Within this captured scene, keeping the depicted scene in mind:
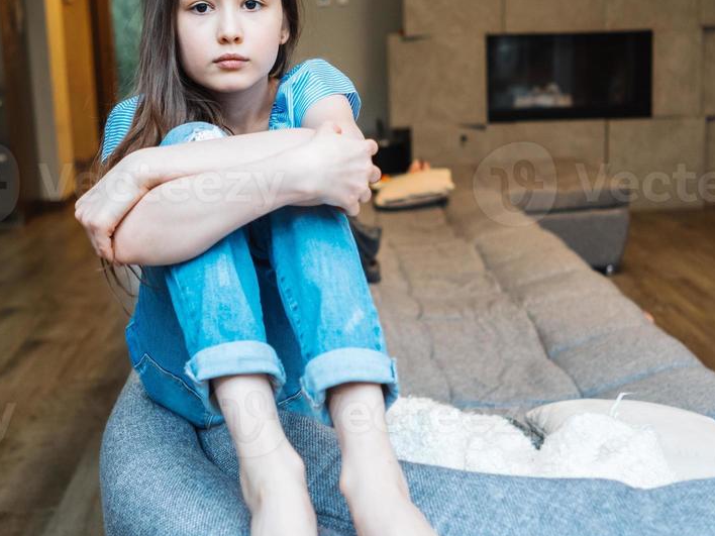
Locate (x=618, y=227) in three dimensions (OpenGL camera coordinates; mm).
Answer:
(1076, 170, -4171)

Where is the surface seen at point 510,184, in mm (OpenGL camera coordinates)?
(646, 358, -4252)

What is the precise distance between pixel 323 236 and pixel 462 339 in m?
1.23

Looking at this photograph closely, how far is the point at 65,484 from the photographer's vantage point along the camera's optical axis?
2.42 metres

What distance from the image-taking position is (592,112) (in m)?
5.70

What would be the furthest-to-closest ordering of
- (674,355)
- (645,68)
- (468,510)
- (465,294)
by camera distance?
(645,68) → (465,294) → (674,355) → (468,510)

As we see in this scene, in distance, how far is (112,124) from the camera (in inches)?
57.3

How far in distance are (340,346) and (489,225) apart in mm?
2490

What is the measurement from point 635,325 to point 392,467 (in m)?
1.45

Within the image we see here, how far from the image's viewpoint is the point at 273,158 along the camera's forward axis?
113cm

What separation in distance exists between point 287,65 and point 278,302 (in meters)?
0.45

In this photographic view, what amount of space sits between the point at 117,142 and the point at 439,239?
82.0 inches

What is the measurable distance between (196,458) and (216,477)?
0.18 ft

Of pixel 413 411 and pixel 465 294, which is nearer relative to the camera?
pixel 413 411

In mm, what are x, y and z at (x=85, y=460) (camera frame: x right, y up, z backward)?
(-694, -490, -2543)

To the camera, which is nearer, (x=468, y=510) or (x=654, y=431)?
(x=468, y=510)

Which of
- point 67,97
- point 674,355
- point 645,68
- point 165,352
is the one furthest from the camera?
point 67,97

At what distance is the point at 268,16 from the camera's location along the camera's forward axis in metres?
1.38

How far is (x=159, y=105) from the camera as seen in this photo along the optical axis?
140cm

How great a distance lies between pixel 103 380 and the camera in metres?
3.14

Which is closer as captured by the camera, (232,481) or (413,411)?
(232,481)

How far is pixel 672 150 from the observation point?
5.64m

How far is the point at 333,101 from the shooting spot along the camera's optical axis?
1.37 meters
